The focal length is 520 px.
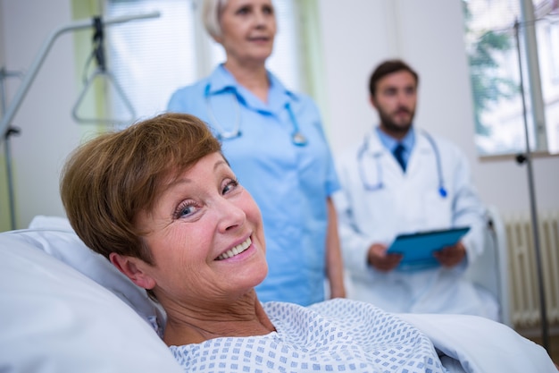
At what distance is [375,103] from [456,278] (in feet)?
2.70

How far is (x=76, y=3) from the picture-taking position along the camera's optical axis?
2.95 meters

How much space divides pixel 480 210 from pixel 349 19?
146cm

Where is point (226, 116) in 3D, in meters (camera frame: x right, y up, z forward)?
(-0.15, 0.20, 1.50)

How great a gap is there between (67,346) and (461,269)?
170 centimetres

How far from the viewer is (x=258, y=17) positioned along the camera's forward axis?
158cm

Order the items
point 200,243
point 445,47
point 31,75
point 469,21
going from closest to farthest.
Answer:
point 200,243 < point 31,75 < point 469,21 < point 445,47

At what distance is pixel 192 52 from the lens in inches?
125

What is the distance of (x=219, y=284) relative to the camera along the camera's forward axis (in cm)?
85

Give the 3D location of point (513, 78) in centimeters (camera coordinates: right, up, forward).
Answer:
(94, 43, 206)

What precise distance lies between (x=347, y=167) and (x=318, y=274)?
711 mm

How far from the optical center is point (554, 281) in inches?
111

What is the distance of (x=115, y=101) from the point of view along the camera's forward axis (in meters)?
3.19

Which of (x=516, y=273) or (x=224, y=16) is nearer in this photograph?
(x=224, y=16)

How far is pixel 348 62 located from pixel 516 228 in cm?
135

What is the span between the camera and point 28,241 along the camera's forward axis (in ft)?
2.78

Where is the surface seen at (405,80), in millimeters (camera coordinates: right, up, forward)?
(538, 449, 2203)

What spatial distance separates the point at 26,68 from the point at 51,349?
2.51 meters

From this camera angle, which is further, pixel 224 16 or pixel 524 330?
pixel 524 330

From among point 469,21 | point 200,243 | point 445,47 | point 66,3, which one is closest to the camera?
point 200,243

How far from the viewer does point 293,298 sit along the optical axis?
1.48 m

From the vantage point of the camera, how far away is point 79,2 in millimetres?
2971
